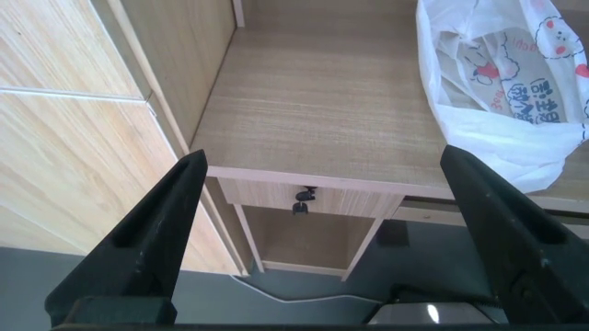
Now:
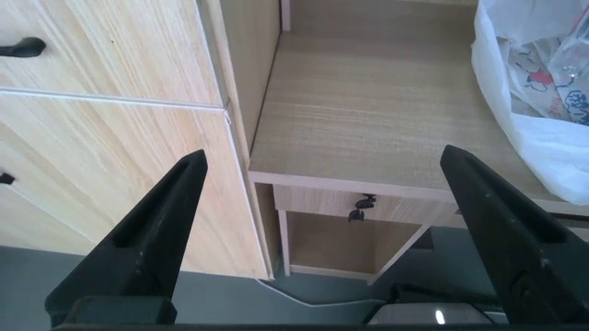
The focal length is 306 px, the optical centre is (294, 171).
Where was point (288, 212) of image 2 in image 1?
[244, 206]
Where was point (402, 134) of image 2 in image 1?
[343, 127]
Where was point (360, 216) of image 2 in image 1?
[303, 209]
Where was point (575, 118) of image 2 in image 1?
[515, 110]
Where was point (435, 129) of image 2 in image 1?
[377, 121]
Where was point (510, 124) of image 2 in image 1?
[437, 115]
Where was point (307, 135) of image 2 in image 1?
[248, 128]
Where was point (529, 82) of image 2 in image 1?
[475, 75]
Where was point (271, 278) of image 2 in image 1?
[244, 274]
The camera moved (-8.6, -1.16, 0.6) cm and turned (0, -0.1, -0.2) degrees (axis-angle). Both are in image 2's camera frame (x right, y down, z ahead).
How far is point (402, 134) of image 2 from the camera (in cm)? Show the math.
Match in image 1: (343, 127)
Lens distortion: small
With the camera's turn undone = (343, 127) rotated by (0, 0.1, 0.2) degrees = (344, 127)
Parallax in x = 344 − 402 = -58 px
Pixels from centre = 344 − 294 = 50 px
Depth = (focal length × move right − pixels from centre × move ahead) ÷ parallax = (306 × (-8.6) − 50 × 0.6) ÷ (-58) = (-2631.6 − 30) ÷ (-58) = -2661.6 ÷ (-58) = 45.9 cm
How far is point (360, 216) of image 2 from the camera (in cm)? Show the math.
Match in image 1: (303, 209)
Lens distortion: small
With the camera's turn undone = (303, 209) rotated by (0, 0.1, 0.2) degrees = (303, 209)
Parallax in x = 303 − 360 = -57 px
Pixels from centre = 303 − 294 = 9 px
Depth = (focal length × move right − pixels from centre × move ahead) ÷ parallax = (306 × (-8.6) − 9 × 0.6) ÷ (-57) = (-2631.6 − 5.4) ÷ (-57) = -2637 ÷ (-57) = 46.3 cm
